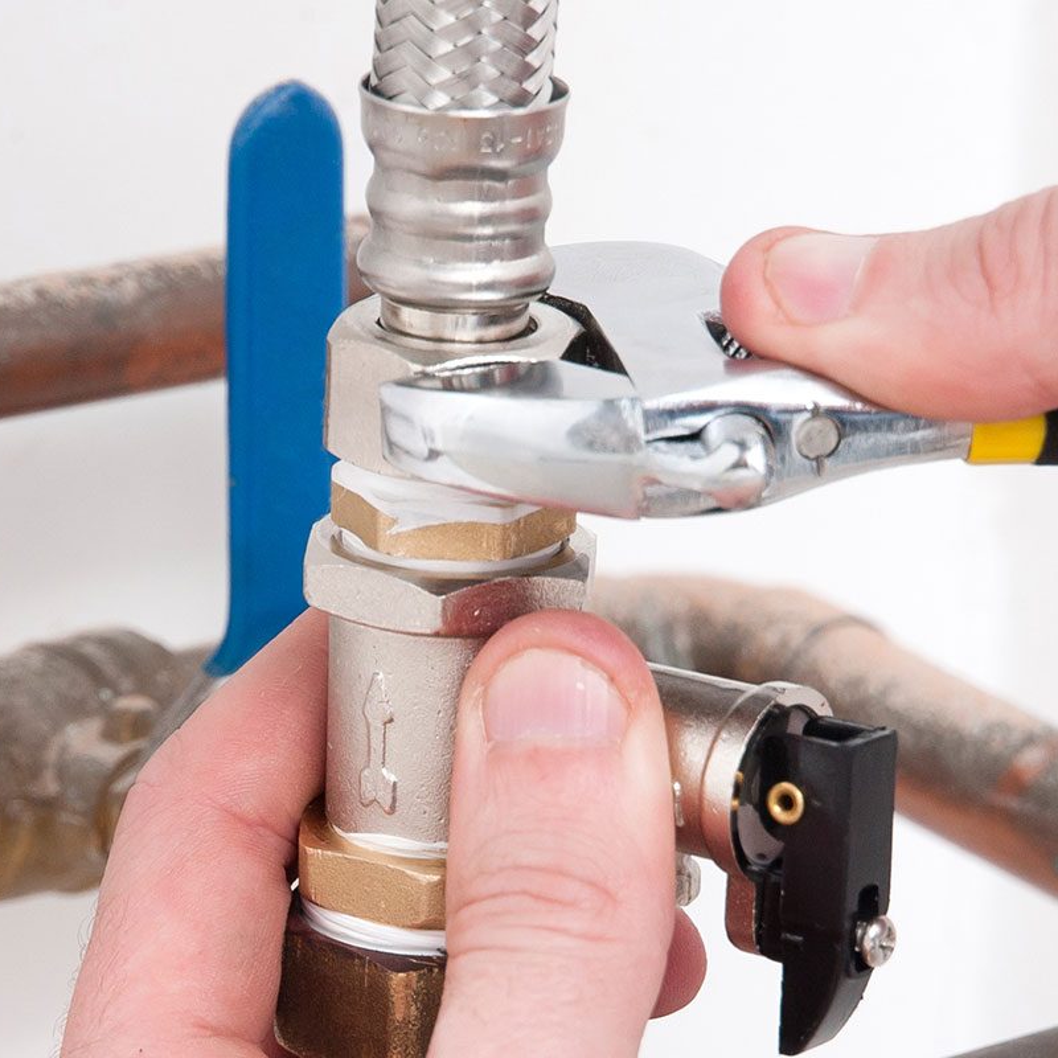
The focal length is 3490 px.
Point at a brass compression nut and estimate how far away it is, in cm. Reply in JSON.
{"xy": [450, 532], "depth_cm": 36.4}
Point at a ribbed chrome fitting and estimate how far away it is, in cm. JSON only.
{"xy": [460, 214], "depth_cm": 35.0}
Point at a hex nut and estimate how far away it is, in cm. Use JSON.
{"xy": [439, 593], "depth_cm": 36.4}
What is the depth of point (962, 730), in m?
0.513
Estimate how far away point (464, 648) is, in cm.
37.2
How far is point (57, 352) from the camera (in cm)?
47.6
